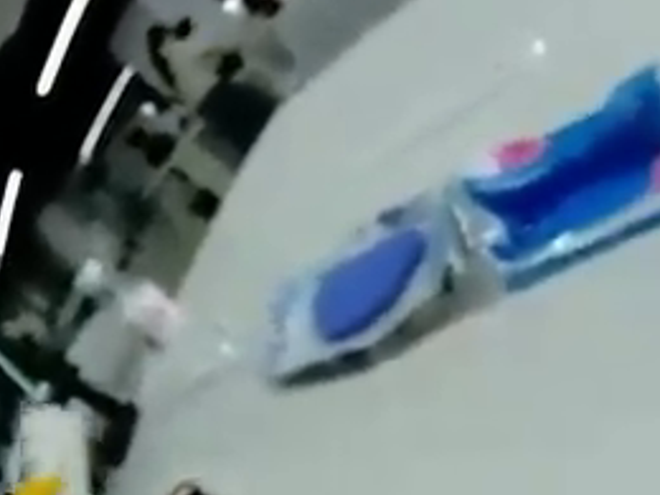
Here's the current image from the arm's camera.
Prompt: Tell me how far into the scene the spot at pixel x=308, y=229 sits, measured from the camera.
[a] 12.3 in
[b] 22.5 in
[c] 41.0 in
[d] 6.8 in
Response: [b] 22.5 in

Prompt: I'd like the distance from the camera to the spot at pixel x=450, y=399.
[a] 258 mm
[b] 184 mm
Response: [a] 258 mm

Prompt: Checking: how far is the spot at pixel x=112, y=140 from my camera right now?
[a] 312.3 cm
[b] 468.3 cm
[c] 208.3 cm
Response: [b] 468.3 cm

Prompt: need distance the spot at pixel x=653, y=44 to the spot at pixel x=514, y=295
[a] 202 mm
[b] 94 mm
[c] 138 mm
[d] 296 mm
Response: [a] 202 mm

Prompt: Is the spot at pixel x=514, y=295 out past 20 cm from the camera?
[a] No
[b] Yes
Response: [b] Yes

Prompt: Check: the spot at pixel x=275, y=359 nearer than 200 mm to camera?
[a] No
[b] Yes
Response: [a] No

